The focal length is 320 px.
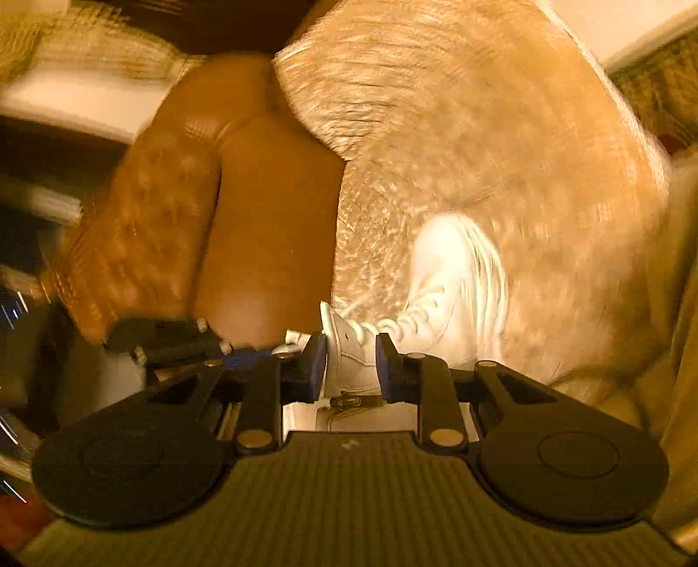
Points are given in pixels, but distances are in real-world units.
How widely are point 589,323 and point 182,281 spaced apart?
663 millimetres

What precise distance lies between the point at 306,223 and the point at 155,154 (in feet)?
1.45

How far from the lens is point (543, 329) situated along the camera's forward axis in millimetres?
273

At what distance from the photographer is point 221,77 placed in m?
0.73

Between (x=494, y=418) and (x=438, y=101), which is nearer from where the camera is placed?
(x=494, y=418)

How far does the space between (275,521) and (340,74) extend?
0.73 meters

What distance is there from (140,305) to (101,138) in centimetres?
98.4

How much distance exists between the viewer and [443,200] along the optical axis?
42.7 centimetres

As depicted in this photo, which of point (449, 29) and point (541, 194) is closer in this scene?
point (541, 194)

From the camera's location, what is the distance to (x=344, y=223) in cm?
65.1

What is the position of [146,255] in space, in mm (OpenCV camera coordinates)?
(-439, -53, 591)

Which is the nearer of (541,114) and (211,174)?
(541,114)

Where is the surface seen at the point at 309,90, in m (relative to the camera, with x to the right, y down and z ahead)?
(-0.101, -0.434, 0.654)

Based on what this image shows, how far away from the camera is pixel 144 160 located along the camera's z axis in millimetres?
654

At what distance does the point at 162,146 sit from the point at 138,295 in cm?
38.2

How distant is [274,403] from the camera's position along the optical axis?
71 mm

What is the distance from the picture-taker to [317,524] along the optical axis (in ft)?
0.13

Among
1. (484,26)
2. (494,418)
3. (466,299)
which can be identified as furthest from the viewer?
(484,26)

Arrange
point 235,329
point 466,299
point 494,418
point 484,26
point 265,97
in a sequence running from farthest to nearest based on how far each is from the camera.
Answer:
point 265,97
point 235,329
point 484,26
point 466,299
point 494,418

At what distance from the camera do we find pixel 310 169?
0.70 metres

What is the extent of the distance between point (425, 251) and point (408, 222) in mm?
150

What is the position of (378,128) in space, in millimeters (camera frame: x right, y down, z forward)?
(53, -323, 643)

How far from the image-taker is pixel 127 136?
1054 mm
